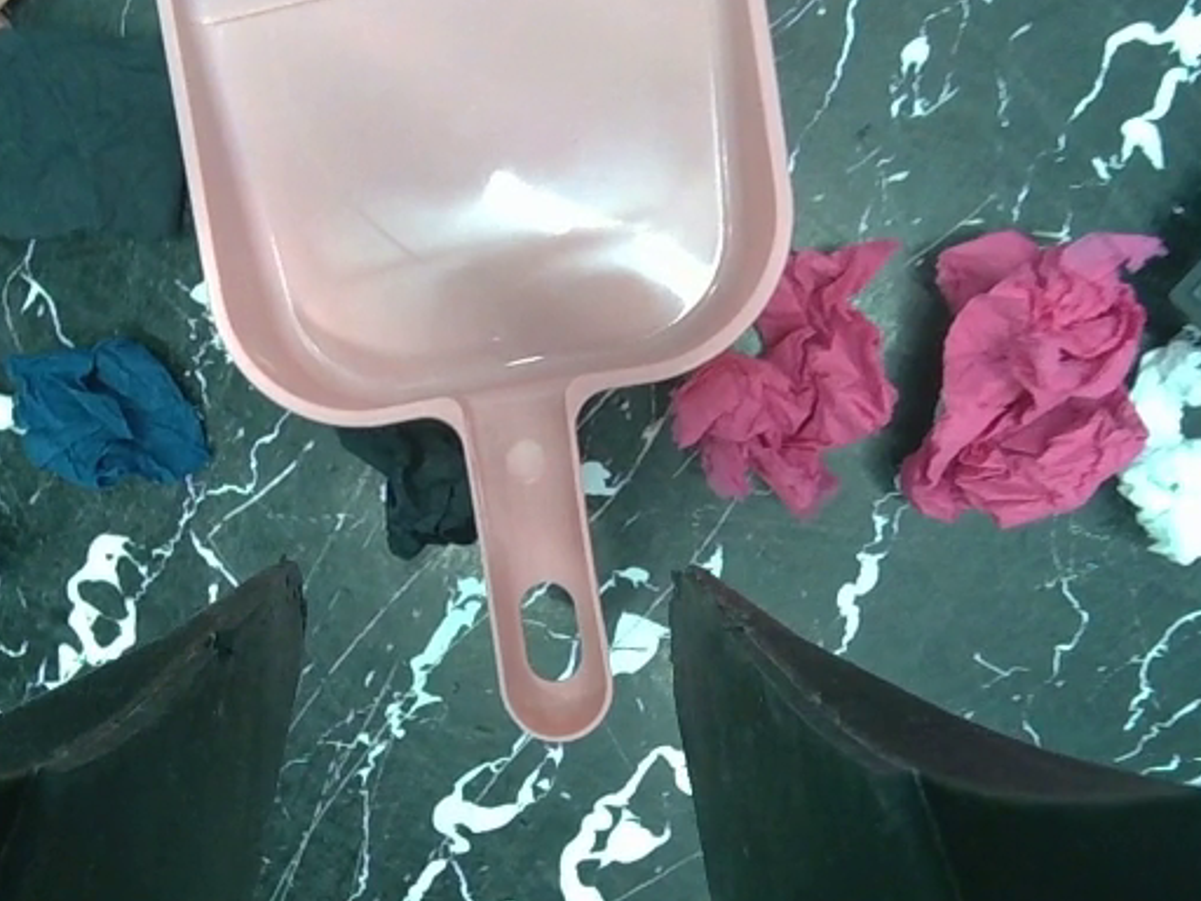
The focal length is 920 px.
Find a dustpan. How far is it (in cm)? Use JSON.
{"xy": [482, 127], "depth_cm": 23.4}
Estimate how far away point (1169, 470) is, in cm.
21.8
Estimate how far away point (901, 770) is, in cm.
6.9
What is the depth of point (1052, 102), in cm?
21.8
